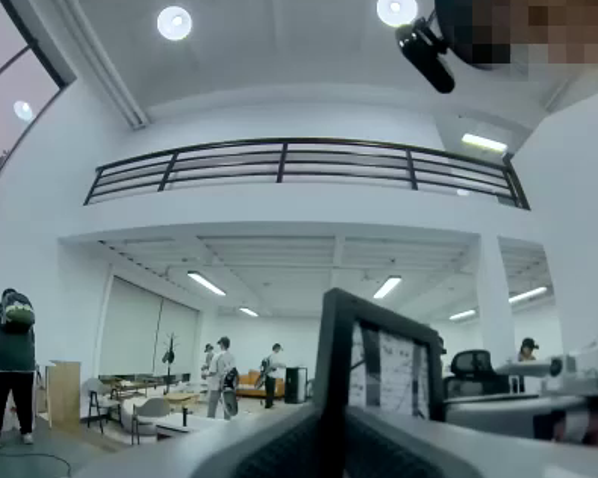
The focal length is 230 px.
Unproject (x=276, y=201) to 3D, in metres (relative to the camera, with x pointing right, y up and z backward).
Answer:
(-0.222, 0.365, -2.273)

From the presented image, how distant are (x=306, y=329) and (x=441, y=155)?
5.584 meters

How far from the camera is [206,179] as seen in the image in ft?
9.121

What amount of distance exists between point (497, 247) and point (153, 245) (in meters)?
4.543

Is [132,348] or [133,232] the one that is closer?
[133,232]

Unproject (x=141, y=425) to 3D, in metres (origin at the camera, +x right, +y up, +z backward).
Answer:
(-2.336, -2.433, -2.211)

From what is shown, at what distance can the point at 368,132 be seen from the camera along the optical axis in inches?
123.25

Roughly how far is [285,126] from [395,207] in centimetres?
209.8

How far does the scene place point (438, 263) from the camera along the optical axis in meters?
3.258

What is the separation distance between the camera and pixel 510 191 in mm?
2430

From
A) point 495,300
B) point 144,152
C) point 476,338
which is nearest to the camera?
point 495,300

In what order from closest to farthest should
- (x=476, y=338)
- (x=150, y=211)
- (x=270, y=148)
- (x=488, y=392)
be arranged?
(x=488, y=392)
(x=150, y=211)
(x=270, y=148)
(x=476, y=338)

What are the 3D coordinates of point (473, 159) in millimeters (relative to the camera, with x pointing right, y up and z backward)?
(2358, 1238, -2679)

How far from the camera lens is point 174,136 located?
350.1 cm

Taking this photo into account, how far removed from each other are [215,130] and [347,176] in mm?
2199

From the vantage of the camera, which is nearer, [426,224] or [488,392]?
[488,392]

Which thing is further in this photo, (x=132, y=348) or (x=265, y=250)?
(x=132, y=348)

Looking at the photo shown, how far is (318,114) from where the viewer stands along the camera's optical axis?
3.388 meters

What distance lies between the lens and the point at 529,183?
213.8 cm

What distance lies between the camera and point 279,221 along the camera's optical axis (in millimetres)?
2174

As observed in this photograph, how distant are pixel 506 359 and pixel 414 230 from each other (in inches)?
59.07

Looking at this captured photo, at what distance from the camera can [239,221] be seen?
221.5 centimetres

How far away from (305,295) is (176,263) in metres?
2.885
